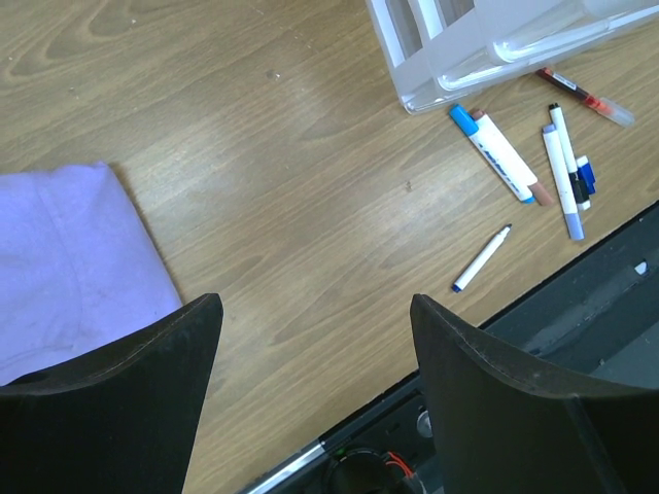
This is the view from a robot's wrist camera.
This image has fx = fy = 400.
> Which is closer to the camera if you compare point column 177, row 302 and point column 599, row 288?
[A] point column 177, row 302
[B] point column 599, row 288
[A]
> Which is closer to the camera if you compare point column 573, row 56 and point column 27, row 106?
[A] point column 573, row 56
[B] point column 27, row 106
[B]
> Which is closer to the camera if you compare point column 613, row 214 and point column 296, row 392?
[A] point column 613, row 214
[B] point column 296, row 392
[B]
> Which is closer to the camera if you compare point column 607, row 283 and the bench @ column 257, row 154?
[A] the bench @ column 257, row 154
[B] point column 607, row 283
[A]
